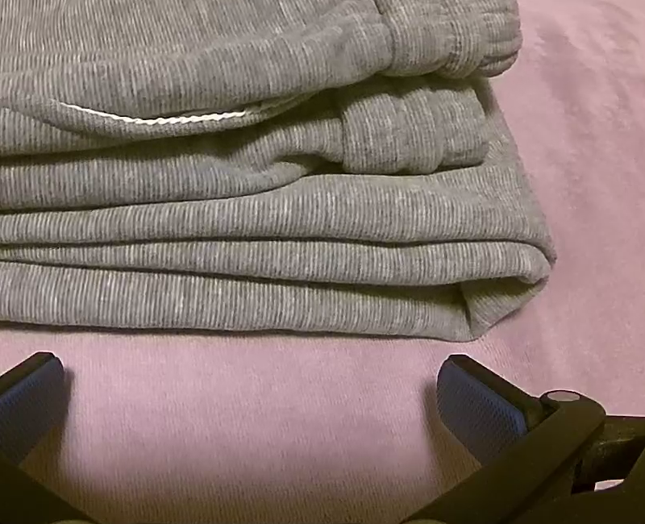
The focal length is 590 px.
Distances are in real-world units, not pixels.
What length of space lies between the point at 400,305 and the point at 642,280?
5.03 inches

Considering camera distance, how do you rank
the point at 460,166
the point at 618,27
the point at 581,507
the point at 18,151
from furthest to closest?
the point at 618,27, the point at 460,166, the point at 18,151, the point at 581,507

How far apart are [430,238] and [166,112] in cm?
8.4

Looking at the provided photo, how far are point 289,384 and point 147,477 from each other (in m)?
0.05

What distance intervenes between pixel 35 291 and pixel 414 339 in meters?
0.12

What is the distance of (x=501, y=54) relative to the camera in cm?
19.9

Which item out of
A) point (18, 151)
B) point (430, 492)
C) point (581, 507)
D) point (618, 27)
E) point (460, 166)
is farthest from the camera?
point (618, 27)

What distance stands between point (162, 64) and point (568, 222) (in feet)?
0.60

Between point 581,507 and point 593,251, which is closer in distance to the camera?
point 581,507

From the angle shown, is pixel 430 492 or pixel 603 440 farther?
pixel 430 492

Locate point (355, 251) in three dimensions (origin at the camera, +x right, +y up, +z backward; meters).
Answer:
(0.010, 0.003, -0.176)

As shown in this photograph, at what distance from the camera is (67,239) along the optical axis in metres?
0.15

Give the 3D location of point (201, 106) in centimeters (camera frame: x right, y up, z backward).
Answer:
(-3.2, 4.2, -15.7)

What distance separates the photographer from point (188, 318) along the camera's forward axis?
0.17 m

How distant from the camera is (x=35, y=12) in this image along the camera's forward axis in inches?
7.36

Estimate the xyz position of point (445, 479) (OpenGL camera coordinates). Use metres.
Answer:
(0.038, -0.065, -0.169)

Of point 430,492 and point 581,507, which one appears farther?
point 430,492

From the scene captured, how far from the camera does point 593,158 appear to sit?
0.28m

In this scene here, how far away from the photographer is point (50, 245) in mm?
157

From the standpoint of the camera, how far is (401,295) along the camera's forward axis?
19.0cm

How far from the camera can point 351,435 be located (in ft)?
0.56

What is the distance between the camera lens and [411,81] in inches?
7.76

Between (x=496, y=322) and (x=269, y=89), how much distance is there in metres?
0.11
